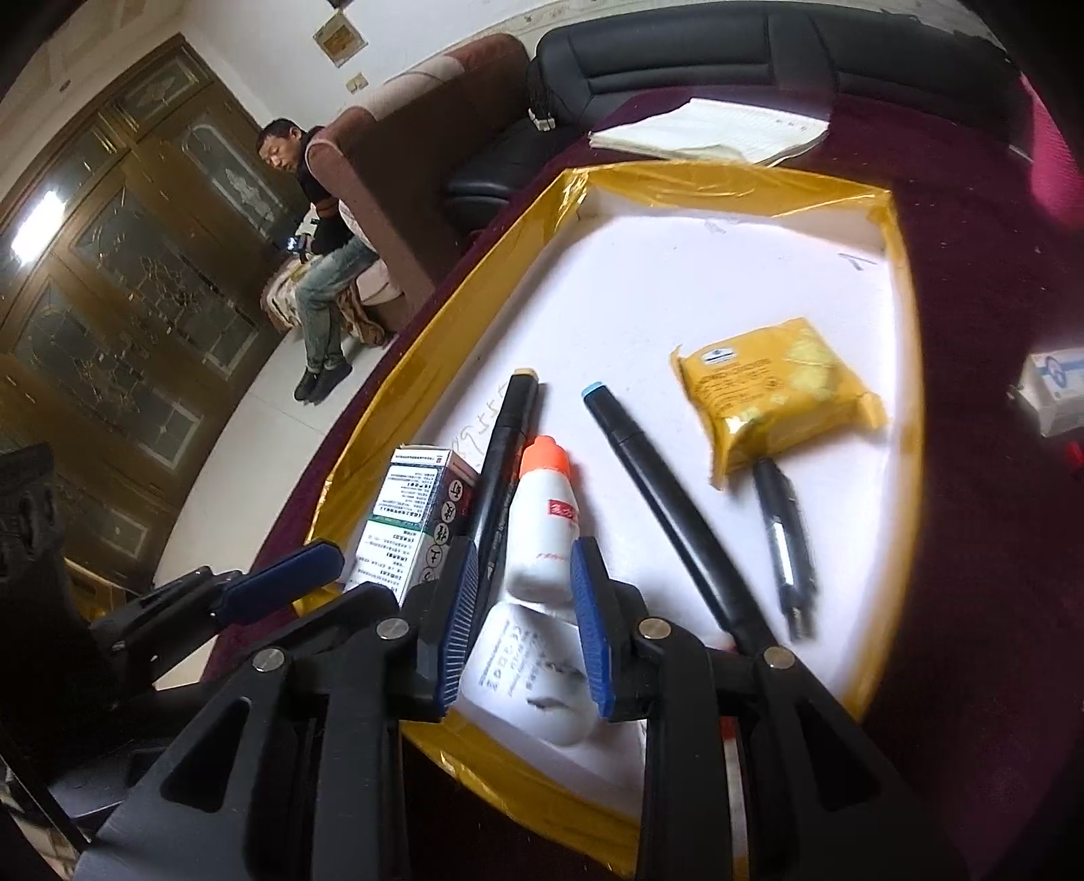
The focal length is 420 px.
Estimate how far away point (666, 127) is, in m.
0.303
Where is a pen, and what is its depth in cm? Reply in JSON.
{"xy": [783, 536], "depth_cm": 11.9}
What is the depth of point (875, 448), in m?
0.121
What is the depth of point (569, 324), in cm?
22.2
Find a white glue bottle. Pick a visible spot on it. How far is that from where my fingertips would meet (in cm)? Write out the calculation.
Where the fingertips would meet: pixel (524, 560), depth ~ 12.9 cm
White glue bottle: pixel (546, 522), depth ~ 14.2 cm
Forward = object depth - fingertip depth = 14.2 - 12.9 = 1.3 cm
Right of the fingertips ~ 0.8 cm
Down from the fingertips ~ -1.0 cm
Straight-line distance = sqrt(forward**2 + right**2 + down**2) = sqrt(1.3**2 + 0.8**2 + (-1.0)**2) = 1.8 cm
